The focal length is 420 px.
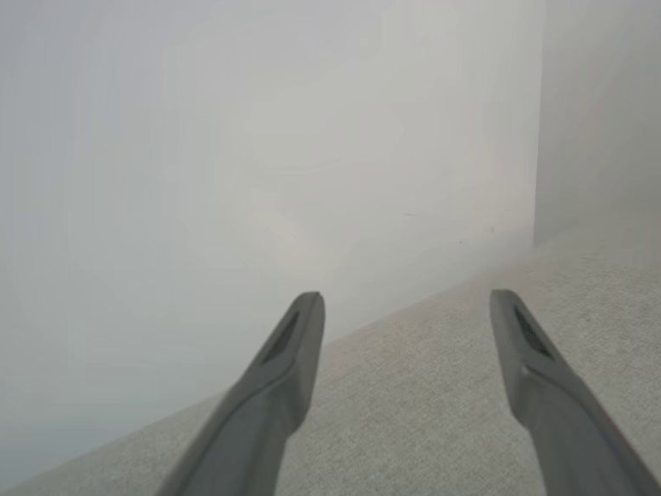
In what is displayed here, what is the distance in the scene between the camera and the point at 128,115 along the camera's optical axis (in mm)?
374

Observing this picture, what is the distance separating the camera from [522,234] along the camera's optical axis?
0.65m

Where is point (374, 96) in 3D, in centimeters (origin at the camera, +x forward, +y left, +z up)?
(46.1, -4.8, 16.6)

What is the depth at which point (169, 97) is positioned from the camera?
1.253 feet

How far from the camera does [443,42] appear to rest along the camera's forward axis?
480 millimetres

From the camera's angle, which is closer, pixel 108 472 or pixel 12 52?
pixel 108 472

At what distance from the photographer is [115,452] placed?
0.24 m

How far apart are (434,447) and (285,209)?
31.0 cm

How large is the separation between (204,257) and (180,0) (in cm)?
21.7

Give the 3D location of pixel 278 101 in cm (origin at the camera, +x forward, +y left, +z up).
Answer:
(42.1, 4.7, 14.0)

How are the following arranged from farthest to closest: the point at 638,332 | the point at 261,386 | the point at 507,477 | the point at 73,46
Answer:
the point at 73,46
the point at 638,332
the point at 507,477
the point at 261,386

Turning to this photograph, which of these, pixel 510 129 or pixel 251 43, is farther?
pixel 510 129

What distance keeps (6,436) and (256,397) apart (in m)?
0.44

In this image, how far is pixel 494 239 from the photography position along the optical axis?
2.029 ft

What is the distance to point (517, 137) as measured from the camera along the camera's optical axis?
0.58 metres

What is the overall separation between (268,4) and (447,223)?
330 mm

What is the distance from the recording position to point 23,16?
31.7cm

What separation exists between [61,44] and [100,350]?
0.25 m

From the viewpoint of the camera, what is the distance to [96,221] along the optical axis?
38.6 cm

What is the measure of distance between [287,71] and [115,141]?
0.525 ft

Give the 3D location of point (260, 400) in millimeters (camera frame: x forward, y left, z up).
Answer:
(76, 12, -27)

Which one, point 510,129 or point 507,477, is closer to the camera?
point 507,477

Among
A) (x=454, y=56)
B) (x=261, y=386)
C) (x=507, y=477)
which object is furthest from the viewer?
(x=454, y=56)
